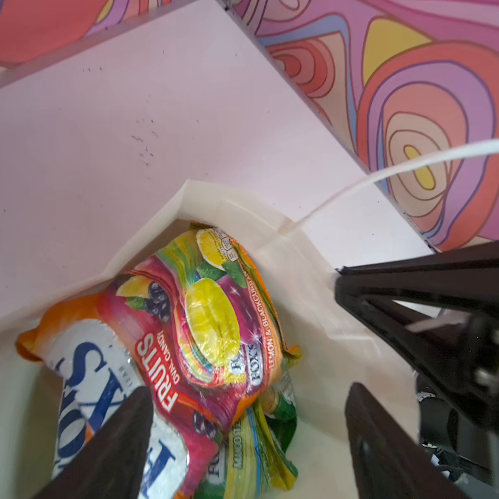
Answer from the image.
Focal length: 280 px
Is my end effector aligned on the green packet at x=249, y=466 inside 4cm?
Answer:
no
How much distance separates the camera from the green packet at x=249, y=466, in centimeters? Round it.
Answer:
17cm
